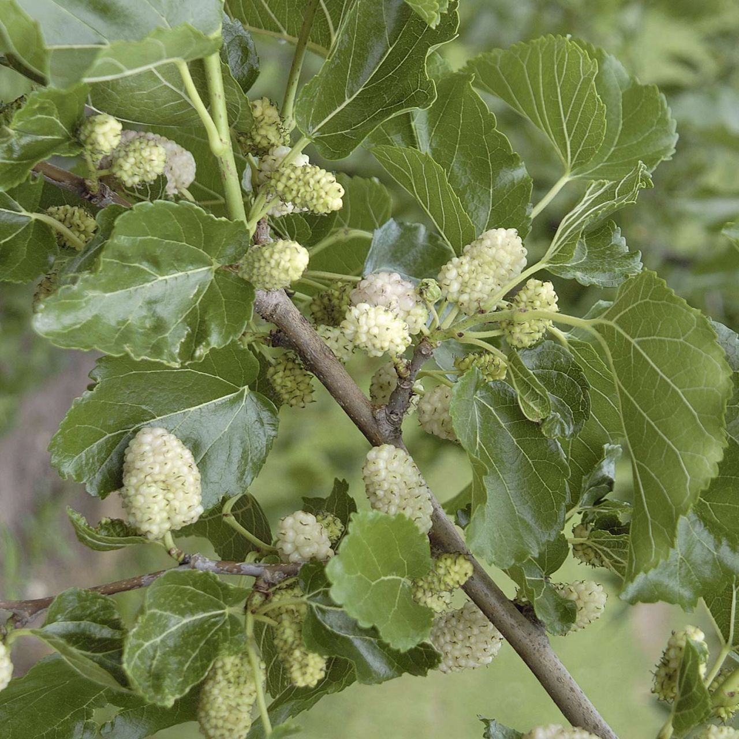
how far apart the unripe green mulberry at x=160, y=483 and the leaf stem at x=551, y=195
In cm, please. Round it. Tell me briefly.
Close to 12 centimetres.
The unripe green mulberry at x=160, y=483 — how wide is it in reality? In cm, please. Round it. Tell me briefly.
Probably around 2 centimetres.
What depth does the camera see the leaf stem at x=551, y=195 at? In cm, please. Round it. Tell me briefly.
Around 31 centimetres.
